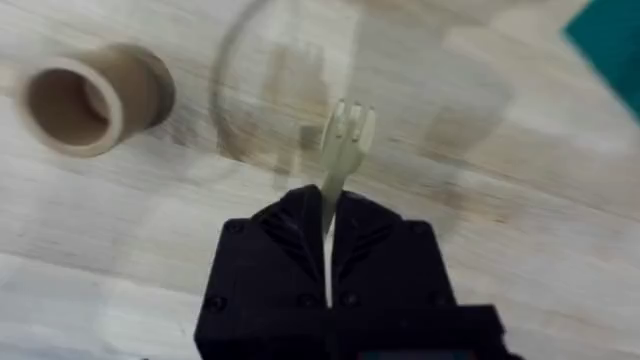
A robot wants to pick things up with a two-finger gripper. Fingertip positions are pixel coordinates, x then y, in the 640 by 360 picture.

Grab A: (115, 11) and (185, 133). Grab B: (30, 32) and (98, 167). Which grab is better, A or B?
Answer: B

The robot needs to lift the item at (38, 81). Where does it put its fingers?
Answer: [[57, 35], [132, 154]]

